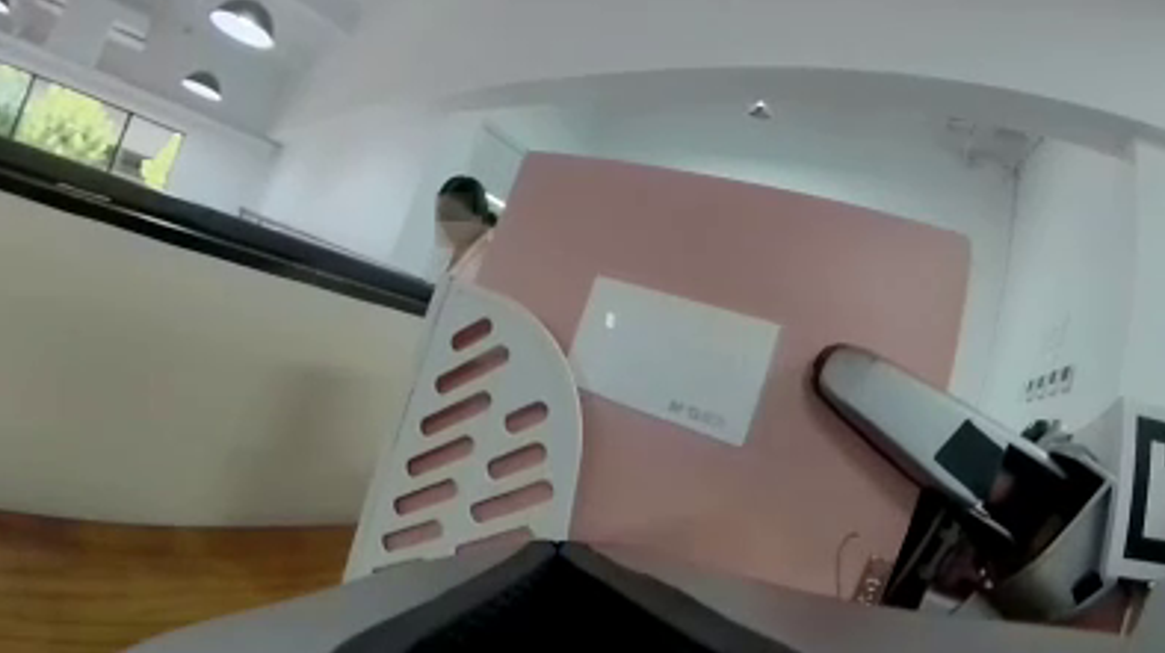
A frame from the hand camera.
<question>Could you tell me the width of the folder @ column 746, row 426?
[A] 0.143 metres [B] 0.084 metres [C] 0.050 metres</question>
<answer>[C] 0.050 metres</answer>
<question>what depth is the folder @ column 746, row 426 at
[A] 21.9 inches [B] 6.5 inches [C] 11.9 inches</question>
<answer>[B] 6.5 inches</answer>
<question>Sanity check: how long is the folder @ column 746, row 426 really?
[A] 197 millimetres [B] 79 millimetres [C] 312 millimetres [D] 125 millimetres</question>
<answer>[B] 79 millimetres</answer>
